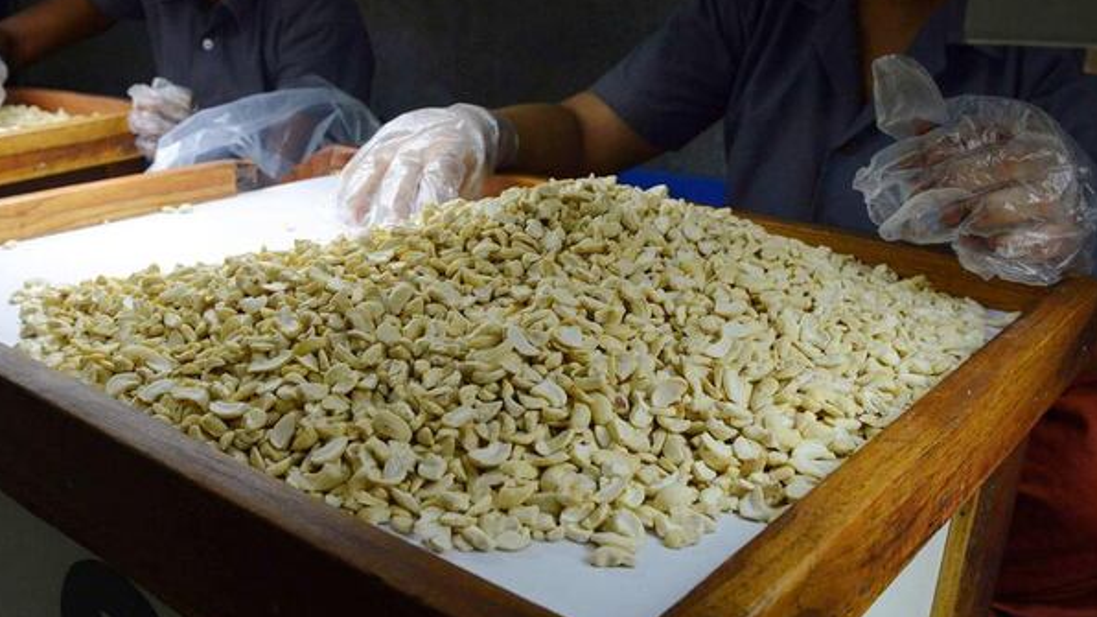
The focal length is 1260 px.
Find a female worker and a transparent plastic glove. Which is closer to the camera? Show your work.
Female worker: at (183, 26), depth ≈ 184.6 cm
Transparent plastic glove: at (981, 179), depth ≈ 89.8 cm
Comparison: 89.8 < 184.6
Closer to the camera: transparent plastic glove
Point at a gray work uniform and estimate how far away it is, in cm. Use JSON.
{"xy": [831, 124], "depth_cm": 122.3}
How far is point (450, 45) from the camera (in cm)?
195.4
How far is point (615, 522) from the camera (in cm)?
65.7
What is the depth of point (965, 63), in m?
1.141
